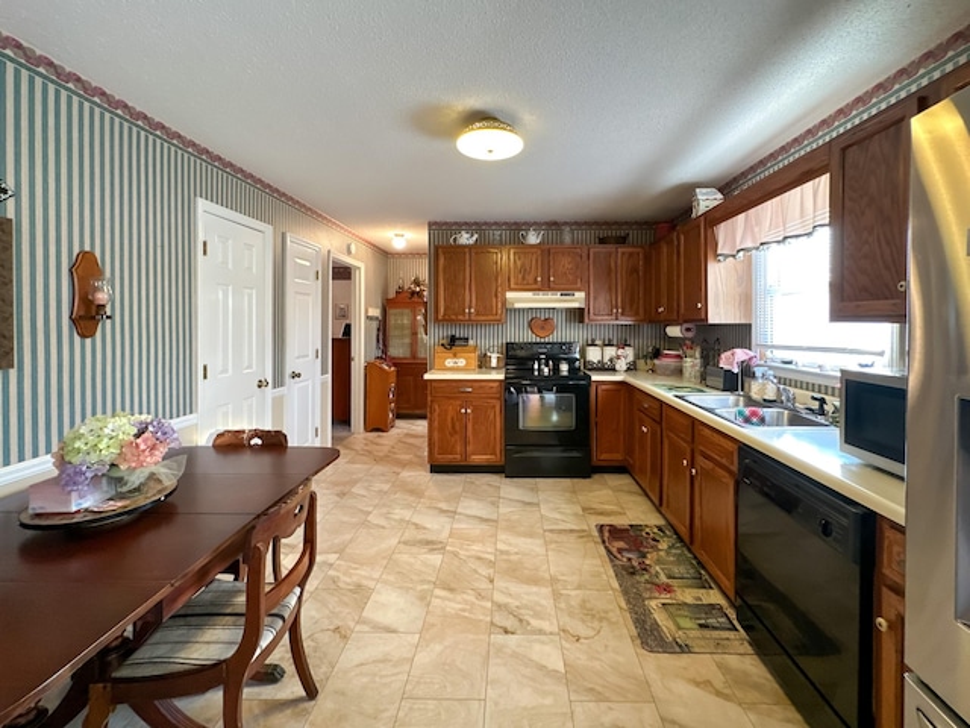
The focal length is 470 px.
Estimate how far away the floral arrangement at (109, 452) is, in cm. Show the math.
Edge pixels: (54, 453), (176, 445)
Actual size ~ 34.2 cm
Size in the image = sqrt((176 - 54)**2 + (453 - 445)**2) = 122 px
Depth = focal length * actual size / size in the image = 470 * 34.2 / 122 = 131.8 cm
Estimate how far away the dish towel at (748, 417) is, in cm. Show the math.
Edge pixels: (734, 416), (764, 416)
Actual size ~ 14.7 cm
Size in the image = 764 - 734 = 30 px
Depth = focal length * actual size / size in the image = 470 * 14.7 / 30 = 230.3 cm
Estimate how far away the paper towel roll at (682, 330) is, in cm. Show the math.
Edge pixels: (664, 331), (696, 331)
Actual size ~ 27.0 cm
Size in the image = 696 - 664 = 32 px
Depth = focal length * actual size / size in the image = 470 * 27.0 / 32 = 396.6 cm
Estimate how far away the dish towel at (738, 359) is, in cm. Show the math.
Edge pixels: (719, 356), (754, 363)
Actual size ~ 22.1 cm
Size in the image = sqrt((754 - 719)**2 + (363 - 356)**2) = 36 px
Depth = focal length * actual size / size in the image = 470 * 22.1 / 36 = 288.5 cm
